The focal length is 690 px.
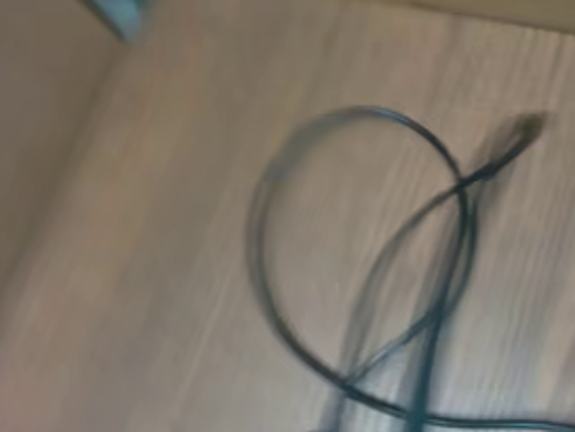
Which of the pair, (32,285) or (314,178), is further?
(32,285)

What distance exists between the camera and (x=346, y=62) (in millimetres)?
487

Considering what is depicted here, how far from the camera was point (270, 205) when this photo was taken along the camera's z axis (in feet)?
1.563

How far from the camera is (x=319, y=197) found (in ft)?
1.522

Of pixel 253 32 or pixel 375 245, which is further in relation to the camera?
pixel 253 32

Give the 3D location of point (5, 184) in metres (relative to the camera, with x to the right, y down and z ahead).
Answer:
(-0.190, -0.022, 0.505)

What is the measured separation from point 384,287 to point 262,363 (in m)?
0.092

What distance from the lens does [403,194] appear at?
0.440 metres

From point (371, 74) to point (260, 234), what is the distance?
5.33 inches

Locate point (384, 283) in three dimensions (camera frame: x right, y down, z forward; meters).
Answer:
(0.062, 0.042, 0.427)

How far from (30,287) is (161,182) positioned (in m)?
0.123

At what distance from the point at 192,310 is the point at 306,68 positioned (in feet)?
0.618

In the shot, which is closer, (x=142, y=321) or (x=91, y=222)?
(x=142, y=321)

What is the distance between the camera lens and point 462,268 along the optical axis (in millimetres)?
410

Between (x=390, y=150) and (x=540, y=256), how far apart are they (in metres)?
0.122

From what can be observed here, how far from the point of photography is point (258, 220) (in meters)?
0.477

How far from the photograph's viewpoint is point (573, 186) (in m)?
0.397

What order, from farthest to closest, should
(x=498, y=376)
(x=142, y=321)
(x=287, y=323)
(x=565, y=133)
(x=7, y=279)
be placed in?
(x=7, y=279) → (x=142, y=321) → (x=287, y=323) → (x=565, y=133) → (x=498, y=376)

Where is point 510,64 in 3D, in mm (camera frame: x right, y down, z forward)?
(148, -101, 437)

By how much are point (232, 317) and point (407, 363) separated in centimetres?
12.3

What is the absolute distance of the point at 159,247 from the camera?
19.73 inches

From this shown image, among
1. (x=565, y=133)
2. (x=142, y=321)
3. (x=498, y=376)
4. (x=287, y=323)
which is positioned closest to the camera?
(x=498, y=376)

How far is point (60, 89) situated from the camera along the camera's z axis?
0.526 metres
